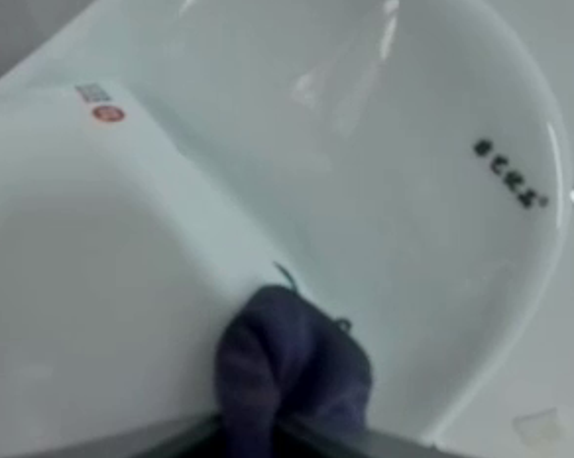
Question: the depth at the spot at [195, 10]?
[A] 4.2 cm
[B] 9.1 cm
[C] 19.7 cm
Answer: C

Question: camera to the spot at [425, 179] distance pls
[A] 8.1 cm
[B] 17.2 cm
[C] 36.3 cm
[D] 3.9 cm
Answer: B

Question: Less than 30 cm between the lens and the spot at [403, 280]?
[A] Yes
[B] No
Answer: A

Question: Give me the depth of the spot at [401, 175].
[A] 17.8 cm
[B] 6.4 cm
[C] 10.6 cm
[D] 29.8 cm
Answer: A

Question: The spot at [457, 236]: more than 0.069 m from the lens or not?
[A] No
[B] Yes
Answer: B

